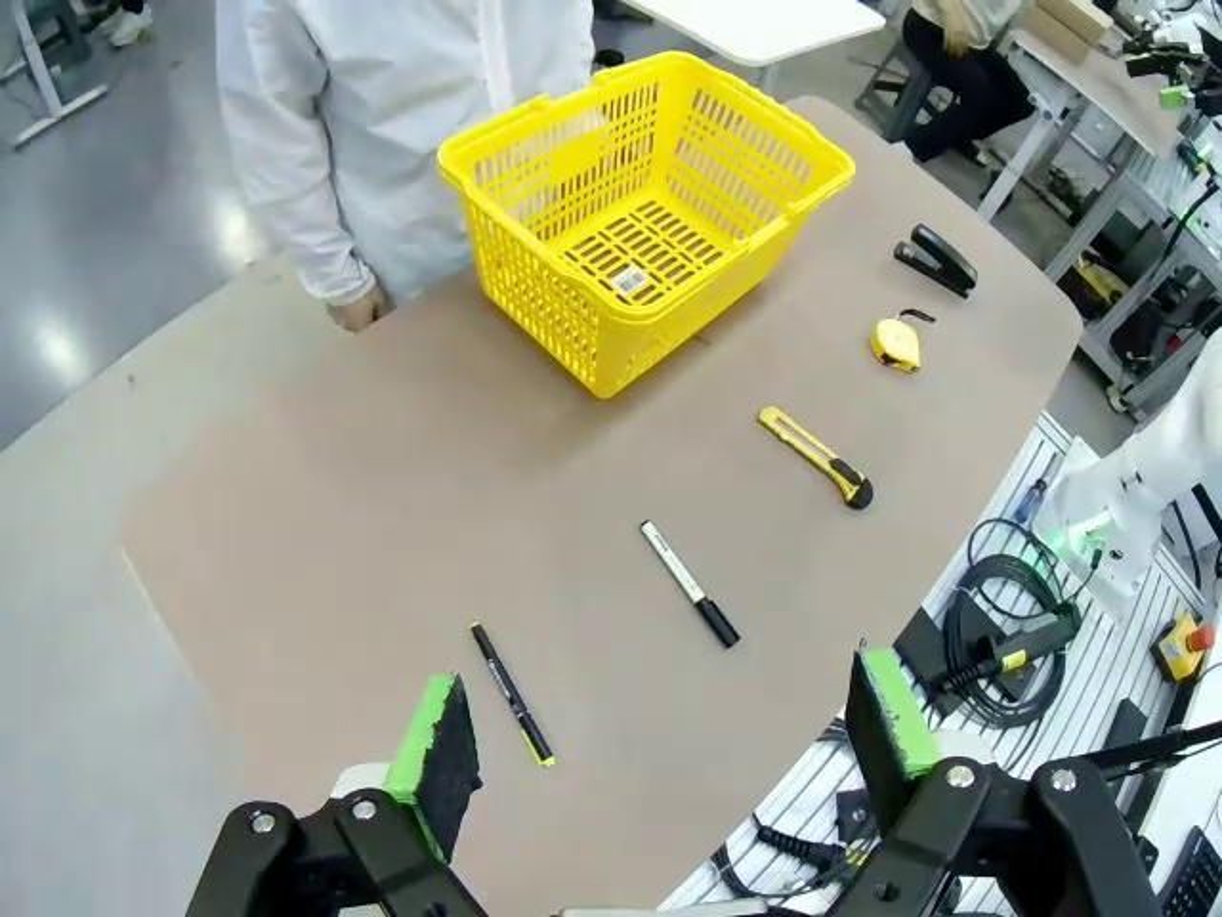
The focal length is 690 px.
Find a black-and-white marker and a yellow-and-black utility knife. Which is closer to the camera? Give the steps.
Black-and-white marker: pixel (692, 585), depth ≈ 61.4 cm
Yellow-and-black utility knife: pixel (816, 455), depth ≈ 69.5 cm
Comparison: 61.4 < 69.5
Closer to the camera: black-and-white marker
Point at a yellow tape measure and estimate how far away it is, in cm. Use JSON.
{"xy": [898, 342], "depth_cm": 76.4}
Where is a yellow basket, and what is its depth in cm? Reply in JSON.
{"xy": [640, 209], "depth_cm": 80.7}
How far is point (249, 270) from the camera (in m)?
1.767
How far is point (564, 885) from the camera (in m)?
0.498
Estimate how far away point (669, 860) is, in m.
0.520
